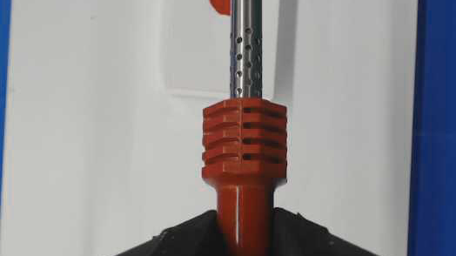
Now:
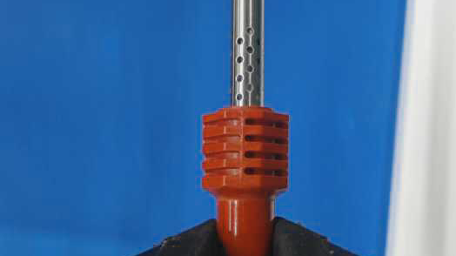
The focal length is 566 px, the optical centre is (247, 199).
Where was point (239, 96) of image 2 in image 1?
moved
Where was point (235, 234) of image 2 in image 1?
moved
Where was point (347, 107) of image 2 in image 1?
out of view
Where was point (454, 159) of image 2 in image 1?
[93, 20]
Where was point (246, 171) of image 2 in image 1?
moved
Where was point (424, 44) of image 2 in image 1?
out of view
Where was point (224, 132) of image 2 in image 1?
moved
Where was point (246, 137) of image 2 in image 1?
moved
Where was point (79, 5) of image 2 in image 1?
out of view
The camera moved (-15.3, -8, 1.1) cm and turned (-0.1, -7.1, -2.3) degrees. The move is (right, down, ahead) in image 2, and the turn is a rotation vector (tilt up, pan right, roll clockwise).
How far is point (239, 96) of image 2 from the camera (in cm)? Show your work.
In image 1: it moved, so can't triangulate
Estimated depth ≈ 15.7 cm
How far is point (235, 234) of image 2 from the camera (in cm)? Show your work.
In image 1: it moved, so can't triangulate
Estimated depth ≈ 15.1 cm
